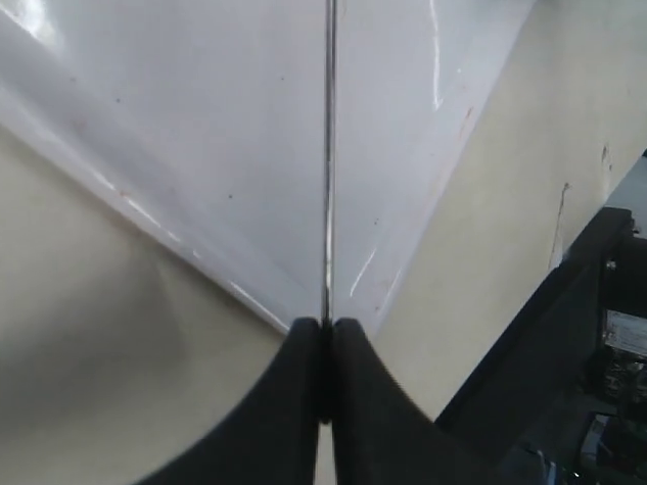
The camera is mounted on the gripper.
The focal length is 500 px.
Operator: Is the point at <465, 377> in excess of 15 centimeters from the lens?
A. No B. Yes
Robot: B
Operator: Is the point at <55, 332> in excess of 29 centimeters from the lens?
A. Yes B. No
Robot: B
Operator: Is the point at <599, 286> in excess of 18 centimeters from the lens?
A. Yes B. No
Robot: A
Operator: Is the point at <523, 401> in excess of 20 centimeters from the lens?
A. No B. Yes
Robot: B
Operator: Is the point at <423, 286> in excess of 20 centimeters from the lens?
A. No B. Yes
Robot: B
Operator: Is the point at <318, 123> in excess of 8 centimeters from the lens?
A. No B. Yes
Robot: B
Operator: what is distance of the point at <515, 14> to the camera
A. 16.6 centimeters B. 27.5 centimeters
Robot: B
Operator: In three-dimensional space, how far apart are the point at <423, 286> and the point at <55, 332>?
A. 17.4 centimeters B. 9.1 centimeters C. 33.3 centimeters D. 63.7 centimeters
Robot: A
